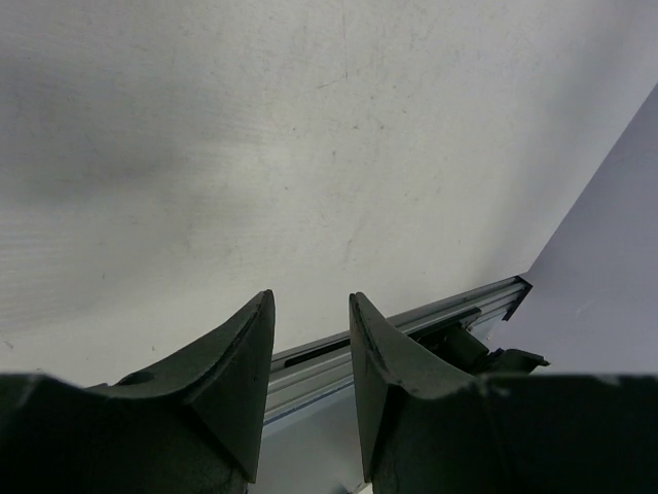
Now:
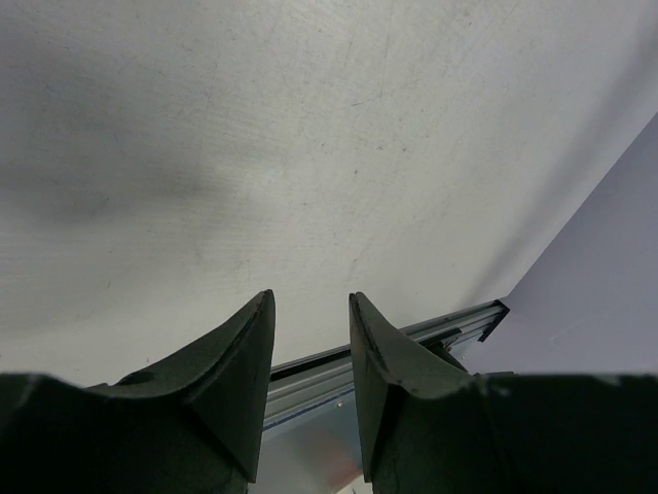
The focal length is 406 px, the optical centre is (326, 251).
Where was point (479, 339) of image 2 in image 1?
[503, 318]
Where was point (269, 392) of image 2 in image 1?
[283, 378]
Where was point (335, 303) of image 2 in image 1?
[335, 286]
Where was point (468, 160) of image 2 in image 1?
[454, 132]
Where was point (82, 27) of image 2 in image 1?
[40, 37]
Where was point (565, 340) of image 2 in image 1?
[592, 311]
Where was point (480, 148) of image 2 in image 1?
[466, 120]
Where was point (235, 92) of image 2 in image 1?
[197, 85]
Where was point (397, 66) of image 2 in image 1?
[358, 45]
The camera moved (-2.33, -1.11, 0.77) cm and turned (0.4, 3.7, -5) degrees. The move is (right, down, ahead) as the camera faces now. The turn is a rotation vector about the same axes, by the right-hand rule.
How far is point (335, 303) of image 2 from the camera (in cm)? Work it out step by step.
Same point in image 1: (335, 286)
Lens distortion: small
Corrected for the turn = (335, 286) rotated by (-0.4, -3.7, 5) degrees = (306, 288)
Parallax in x = 306 − 335 = -29 px
Pixels from centre = 306 − 326 = -20 px
Depth = (focal length × move right − pixels from centre × move ahead) ÷ parallax = (406 × (-2.33) − (-20) × 0.77) ÷ (-29) = (-945.98 − (-15.4)) ÷ (-29) = -930.58 ÷ (-29) = 32.1 cm
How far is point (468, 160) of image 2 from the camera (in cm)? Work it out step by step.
Same point in image 1: (454, 132)
Lens distortion: small
Corrected for the turn = (454, 132) rotated by (-0.4, -3.7, 5) degrees = (435, 147)
Parallax in x = 435 − 468 = -33 px
Pixels from centre = 435 − 326 = 109 px
Depth = (focal length × move right − pixels from centre × move ahead) ÷ parallax = (406 × (-2.33) − 109 × 0.77) ÷ (-33) = (-945.98 − 83.93) ÷ (-33) = -1029.91 ÷ (-33) = 31.2 cm
